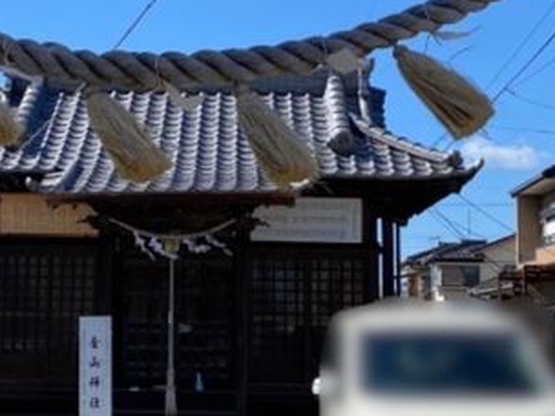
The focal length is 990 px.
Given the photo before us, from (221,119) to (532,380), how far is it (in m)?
7.22

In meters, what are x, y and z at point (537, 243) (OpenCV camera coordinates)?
(6.82, 0.93, 27.01)

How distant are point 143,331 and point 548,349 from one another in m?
10.8

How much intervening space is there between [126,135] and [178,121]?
469 centimetres

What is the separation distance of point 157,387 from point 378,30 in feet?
30.1

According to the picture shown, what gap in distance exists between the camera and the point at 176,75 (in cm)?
239

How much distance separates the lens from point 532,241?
27.3 m

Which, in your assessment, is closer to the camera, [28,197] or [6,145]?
[6,145]

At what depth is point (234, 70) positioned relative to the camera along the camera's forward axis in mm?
2390

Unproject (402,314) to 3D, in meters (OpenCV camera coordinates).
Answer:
(0.20, 0.17, 1.62)

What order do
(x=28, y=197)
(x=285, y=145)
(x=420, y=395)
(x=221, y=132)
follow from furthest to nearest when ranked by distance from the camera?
(x=28, y=197) > (x=221, y=132) > (x=285, y=145) > (x=420, y=395)

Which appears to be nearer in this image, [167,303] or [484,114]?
[484,114]

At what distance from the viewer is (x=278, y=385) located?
39.8 feet

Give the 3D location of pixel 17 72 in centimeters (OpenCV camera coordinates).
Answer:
(-67, -35, 248)

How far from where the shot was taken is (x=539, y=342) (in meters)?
1.71

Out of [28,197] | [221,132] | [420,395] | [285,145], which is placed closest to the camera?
[420,395]

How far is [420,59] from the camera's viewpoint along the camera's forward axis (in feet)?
8.35

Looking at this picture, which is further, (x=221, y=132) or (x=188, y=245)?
(x=188, y=245)

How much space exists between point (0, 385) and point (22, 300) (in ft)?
3.90

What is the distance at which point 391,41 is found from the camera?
8.22 ft

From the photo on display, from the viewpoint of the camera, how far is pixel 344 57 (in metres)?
2.46

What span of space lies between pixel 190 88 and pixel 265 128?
0.70 ft

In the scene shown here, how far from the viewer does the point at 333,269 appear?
12.2 m
